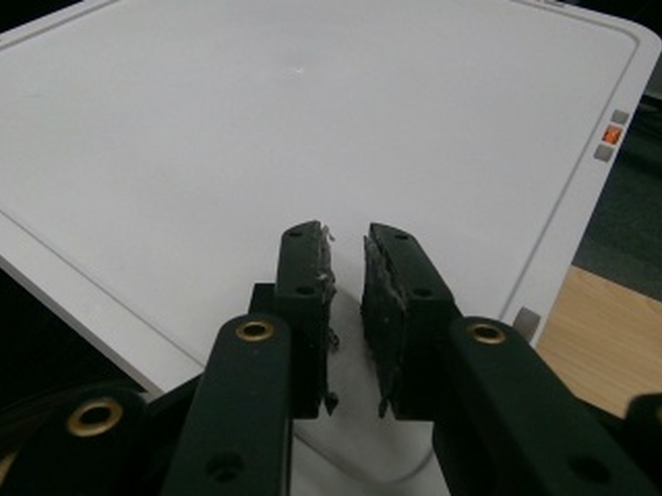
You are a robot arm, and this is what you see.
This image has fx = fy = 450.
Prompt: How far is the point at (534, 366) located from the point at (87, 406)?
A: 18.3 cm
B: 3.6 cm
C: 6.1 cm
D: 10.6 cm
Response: C

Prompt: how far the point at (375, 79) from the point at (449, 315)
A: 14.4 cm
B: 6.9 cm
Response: A

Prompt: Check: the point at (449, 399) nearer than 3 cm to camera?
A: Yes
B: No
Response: B

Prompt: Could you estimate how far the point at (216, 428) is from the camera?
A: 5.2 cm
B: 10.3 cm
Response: A

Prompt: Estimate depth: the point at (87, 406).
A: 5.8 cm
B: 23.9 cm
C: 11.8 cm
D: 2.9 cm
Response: A

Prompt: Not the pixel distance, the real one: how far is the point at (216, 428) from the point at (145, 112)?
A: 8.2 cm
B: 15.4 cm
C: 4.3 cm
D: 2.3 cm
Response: B

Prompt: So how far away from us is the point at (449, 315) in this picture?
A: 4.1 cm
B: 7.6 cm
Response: B

